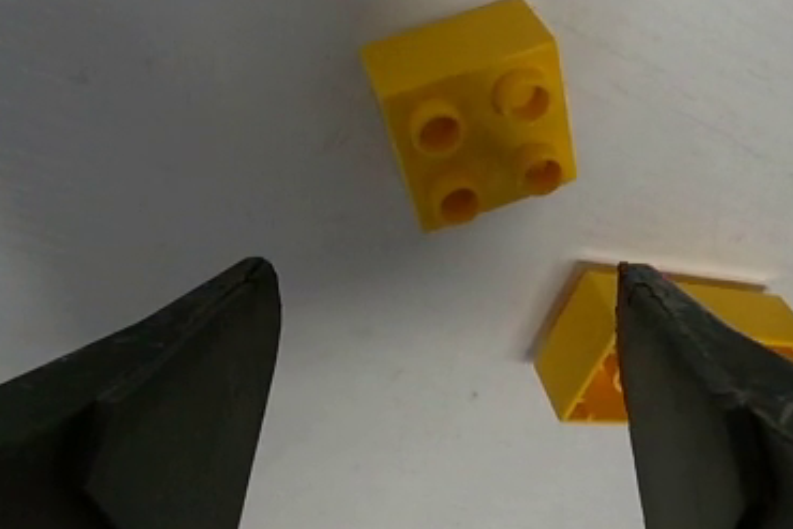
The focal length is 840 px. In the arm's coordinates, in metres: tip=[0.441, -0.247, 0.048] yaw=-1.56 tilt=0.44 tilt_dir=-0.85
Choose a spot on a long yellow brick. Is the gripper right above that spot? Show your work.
Long yellow brick: pixel (581, 352)
Spot straight below the gripper: (399, 187)
Gap right in the image: about 0.036 m
Gap up in the image: about -0.042 m
Image right, in the arm's axes = (cos(yaw), sin(yaw)) = (cos(-1.56), sin(-1.56)) = (0.011, -1.000)
Image up, in the arm's axes = (-sin(yaw), cos(yaw)) = (1.000, 0.011)
Move = gap right * image right + gap up * image up = 0.036 * (0.011, -1.000) + (-0.042) * (1.000, 0.011) = (-0.042, -0.036) m
New position = tip + move = (0.441, -0.247) + (-0.042, -0.036) = (0.399, -0.283) m
Length of the move = sqrt((-0.042)^2 + (-0.036)^2) = 0.055 m
Lined up (within 0.02 m)? 0.055 >= 0.02, so no
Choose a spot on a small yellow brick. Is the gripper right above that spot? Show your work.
Small yellow brick: pixel (466, 110)
Spot straight below the gripper: (399, 187)
Gap right in the image: about 0.008 m
Gap up in the image: about 0.028 m
Image right, in the arm's axes = (cos(yaw), sin(yaw)) = (cos(-1.56), sin(-1.56)) = (0.011, -1.000)
Image up, in the arm's axes = (-sin(yaw), cos(yaw)) = (1.000, 0.011)
Move = gap right * image right + gap up * image up = 0.008 * (0.011, -1.000) + 0.028 * (1.000, 0.011) = (0.028, -0.008) m
New position = tip + move = (0.441, -0.247) + (0.028, -0.008) = (0.469, -0.255) m
Length of the move = sqrt(0.028^2 + (-0.008)^2) = 0.029 m
Lined up (within 0.02 m)? 0.029 >= 0.02, so no
